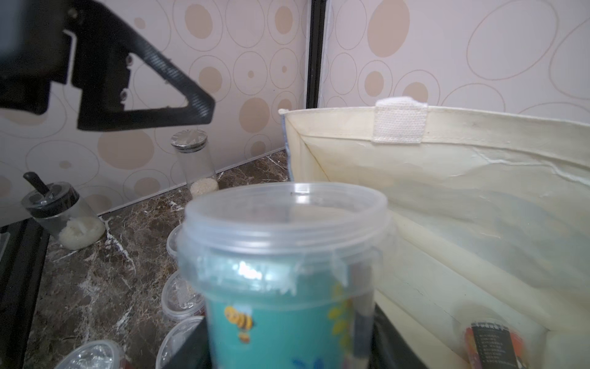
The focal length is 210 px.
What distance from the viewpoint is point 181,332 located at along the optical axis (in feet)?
0.812

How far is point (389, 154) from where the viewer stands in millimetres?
197

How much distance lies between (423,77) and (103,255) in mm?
725

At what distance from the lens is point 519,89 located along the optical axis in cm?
33.9

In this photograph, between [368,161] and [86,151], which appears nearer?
[368,161]

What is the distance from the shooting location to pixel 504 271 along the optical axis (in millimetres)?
273

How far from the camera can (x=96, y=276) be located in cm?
35.8

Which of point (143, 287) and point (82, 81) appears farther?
point (143, 287)

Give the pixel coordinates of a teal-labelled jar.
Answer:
(281,288)

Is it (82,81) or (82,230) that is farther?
(82,230)

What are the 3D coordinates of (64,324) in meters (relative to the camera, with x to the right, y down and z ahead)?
(-0.338, 0.195, 0.304)

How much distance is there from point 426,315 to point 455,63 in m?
0.424

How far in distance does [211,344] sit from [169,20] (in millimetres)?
557

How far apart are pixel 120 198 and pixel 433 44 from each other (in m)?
0.788

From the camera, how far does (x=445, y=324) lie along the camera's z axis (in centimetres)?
31.1

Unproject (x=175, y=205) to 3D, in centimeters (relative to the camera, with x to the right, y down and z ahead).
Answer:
(-27.9, 5.0, 48.6)

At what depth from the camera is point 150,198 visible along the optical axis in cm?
50.0

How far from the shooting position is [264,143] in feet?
2.351
